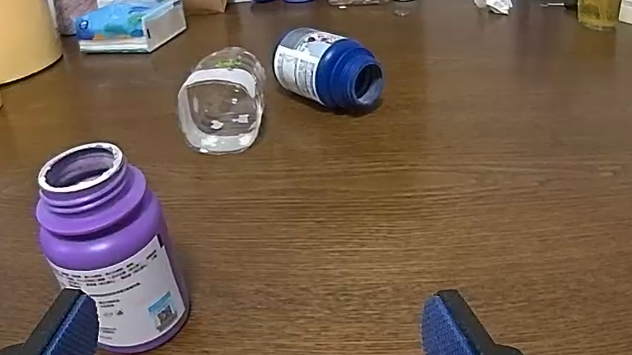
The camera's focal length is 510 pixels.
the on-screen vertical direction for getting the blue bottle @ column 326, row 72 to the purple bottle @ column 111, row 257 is down
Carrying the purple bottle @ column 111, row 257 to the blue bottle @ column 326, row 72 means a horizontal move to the right in the frame.
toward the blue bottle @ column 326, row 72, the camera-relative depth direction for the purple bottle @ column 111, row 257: farther
